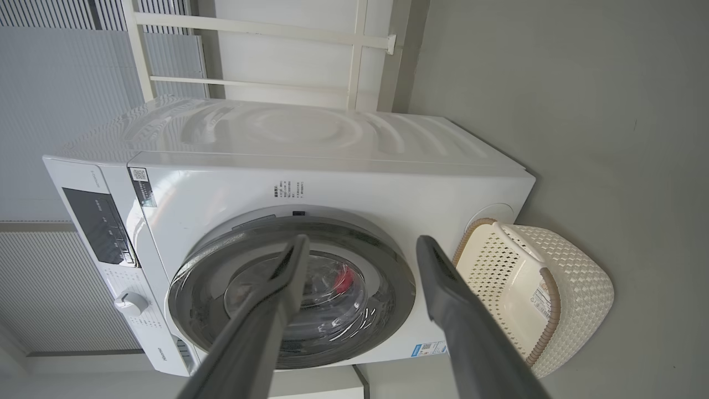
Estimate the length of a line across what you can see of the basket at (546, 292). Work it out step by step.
Actual size ≈ 23.4 cm
Endpoints: (491, 218), (584, 343)
Apparent size = √((584 - 491)² + (343 - 218)²) = 156 px
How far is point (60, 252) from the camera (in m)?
1.446
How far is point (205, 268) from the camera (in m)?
0.458
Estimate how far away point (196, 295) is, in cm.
48.9
